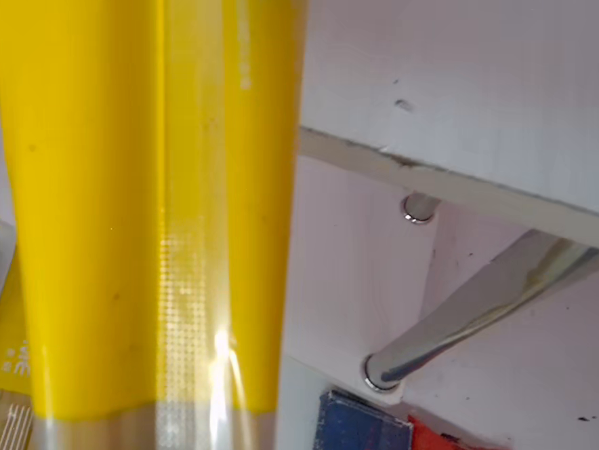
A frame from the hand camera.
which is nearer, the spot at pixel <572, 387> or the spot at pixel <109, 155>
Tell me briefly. The spot at pixel <109, 155>, it seems.
